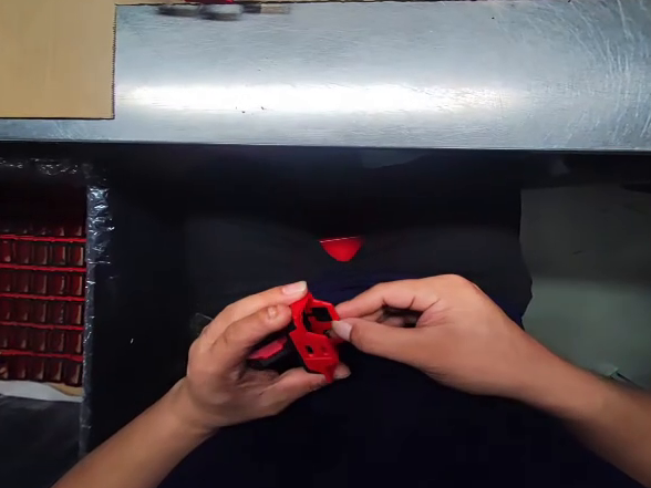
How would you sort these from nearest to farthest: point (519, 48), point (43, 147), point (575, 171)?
point (519, 48)
point (43, 147)
point (575, 171)

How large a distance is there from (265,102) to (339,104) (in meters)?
0.049

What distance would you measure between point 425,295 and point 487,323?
0.035 meters

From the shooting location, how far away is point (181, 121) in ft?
0.733

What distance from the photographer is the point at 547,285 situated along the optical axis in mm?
1134

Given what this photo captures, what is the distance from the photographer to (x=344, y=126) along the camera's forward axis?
0.732 ft

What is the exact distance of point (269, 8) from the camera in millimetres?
207

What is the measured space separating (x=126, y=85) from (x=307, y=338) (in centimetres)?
24.9

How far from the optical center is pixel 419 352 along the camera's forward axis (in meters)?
0.195

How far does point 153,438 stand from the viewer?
9.92 inches

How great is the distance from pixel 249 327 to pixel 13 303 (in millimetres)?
644

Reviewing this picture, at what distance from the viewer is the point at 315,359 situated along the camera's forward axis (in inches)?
8.31

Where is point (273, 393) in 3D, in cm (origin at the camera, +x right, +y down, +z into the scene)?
(-3.3, 12.1, 22.7)

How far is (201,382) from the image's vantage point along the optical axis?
0.213m

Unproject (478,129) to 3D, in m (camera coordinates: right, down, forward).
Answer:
(0.098, -0.098, 0.223)

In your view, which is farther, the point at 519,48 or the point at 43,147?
the point at 43,147

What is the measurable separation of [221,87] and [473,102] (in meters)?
0.164

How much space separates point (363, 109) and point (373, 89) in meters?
0.018

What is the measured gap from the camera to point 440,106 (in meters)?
0.219

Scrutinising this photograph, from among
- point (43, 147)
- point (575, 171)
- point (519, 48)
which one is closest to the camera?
point (519, 48)

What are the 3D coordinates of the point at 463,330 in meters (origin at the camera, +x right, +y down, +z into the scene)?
(0.071, 0.059, 0.194)

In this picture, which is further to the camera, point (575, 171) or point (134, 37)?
point (575, 171)

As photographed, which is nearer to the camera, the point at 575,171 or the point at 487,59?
the point at 487,59
